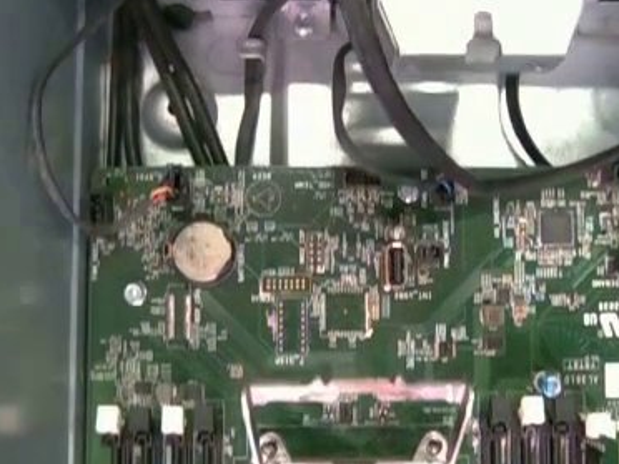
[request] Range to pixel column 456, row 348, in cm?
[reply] 22.4 centimetres
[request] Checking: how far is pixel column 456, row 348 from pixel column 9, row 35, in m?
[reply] 0.167 metres
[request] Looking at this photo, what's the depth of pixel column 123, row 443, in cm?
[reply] 21.7 centimetres
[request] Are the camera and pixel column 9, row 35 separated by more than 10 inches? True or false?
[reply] False
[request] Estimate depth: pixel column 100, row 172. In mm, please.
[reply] 233 millimetres
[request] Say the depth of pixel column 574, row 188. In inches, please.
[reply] 9.0 inches
